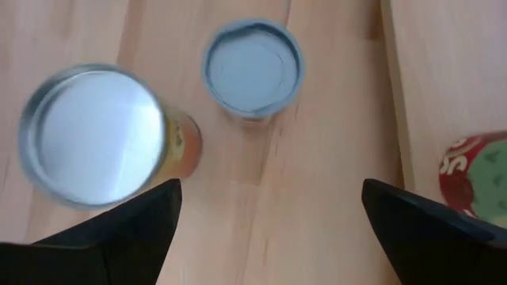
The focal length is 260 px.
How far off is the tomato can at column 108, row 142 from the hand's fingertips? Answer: Approx. 8.0 cm
